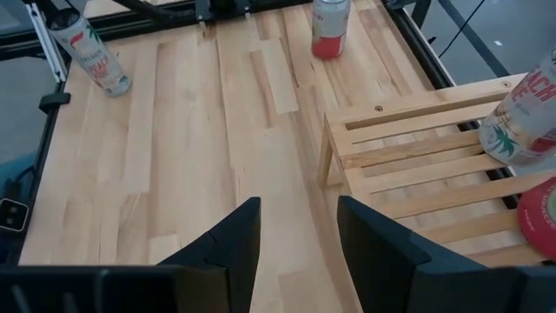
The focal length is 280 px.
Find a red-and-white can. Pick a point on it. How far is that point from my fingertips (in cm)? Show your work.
Where the fingertips would meet: pixel (302, 205), depth ≈ 10.9 cm
Red-and-white can: pixel (327, 25), depth ≈ 49.2 cm
Ahead = object depth - fingertip depth = 49.2 - 10.9 = 38.3 cm
Right of the fingertips ≈ 8.1 cm
Down from the fingertips ≈ -25.1 cm
Distance = √(ahead² + right² + down²) = √(38.3² + 8.1² + (-25.1)²) = 46.5 cm
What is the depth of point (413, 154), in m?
0.26
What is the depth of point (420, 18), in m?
0.63
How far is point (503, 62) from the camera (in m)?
1.59
